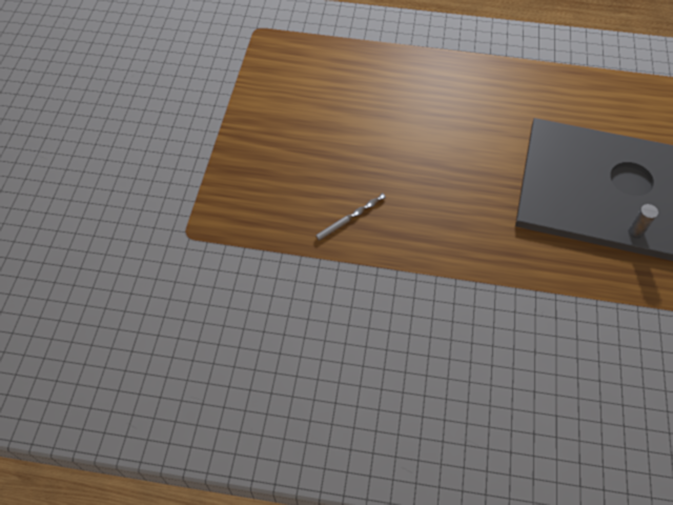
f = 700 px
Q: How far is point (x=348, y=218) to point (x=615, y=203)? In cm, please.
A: Approximately 23.7 cm
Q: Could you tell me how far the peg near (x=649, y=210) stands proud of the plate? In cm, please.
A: Approximately 3.1 cm
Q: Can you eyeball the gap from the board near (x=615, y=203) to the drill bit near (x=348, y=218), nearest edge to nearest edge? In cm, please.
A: Approximately 11.6 cm
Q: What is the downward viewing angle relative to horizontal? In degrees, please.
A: Approximately 58 degrees
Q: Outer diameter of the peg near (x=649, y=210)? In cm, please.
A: Approximately 1.3 cm
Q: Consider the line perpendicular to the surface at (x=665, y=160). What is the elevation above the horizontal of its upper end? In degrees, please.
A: Approximately 90 degrees
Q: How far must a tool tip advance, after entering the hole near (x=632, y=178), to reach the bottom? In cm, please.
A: Approximately 0.7 cm
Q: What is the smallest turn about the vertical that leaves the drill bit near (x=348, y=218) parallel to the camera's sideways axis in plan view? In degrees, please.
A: Approximately 38 degrees
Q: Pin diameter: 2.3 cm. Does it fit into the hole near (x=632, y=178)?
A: Yes
